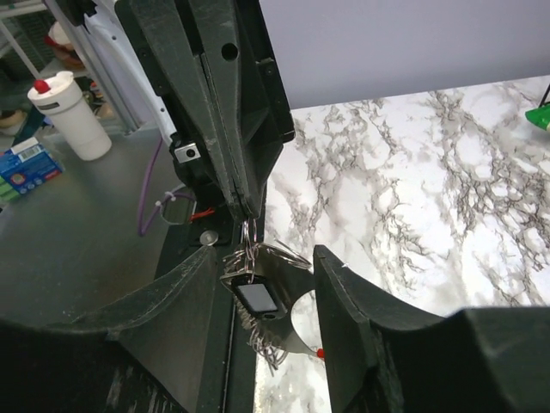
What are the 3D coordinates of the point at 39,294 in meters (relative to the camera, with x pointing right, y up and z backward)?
(-0.370, -0.134, -0.518)

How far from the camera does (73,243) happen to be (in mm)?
581

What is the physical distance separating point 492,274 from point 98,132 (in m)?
0.76

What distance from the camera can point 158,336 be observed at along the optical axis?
7.6cm

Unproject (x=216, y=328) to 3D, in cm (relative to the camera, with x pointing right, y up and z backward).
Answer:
(-7.8, -15.5, -43.7)

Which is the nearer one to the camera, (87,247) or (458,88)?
(87,247)

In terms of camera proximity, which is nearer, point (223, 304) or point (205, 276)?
point (205, 276)

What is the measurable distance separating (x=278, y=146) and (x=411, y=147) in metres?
0.46

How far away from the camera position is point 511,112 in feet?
2.00

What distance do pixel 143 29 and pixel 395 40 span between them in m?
0.63

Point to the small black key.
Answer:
(256, 298)

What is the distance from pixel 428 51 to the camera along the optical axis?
0.67 m

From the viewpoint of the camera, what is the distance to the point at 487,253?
1.439 ft

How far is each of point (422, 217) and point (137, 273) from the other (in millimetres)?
435

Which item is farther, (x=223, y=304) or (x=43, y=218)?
(x=43, y=218)

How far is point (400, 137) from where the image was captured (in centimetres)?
61.9

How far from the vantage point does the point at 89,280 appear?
0.52m

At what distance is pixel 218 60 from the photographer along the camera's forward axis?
0.16 metres
